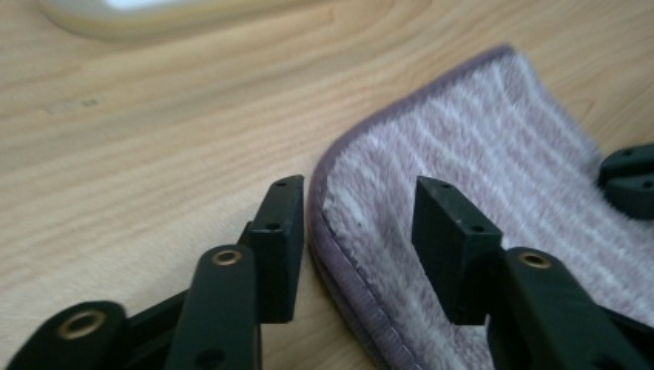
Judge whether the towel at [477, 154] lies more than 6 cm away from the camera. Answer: yes
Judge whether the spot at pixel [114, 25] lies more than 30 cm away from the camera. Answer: no
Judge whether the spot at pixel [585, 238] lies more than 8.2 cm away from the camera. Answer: yes
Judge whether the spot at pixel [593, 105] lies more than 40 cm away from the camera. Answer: no
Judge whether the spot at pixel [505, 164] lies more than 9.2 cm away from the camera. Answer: yes
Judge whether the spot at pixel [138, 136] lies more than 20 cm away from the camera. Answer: no
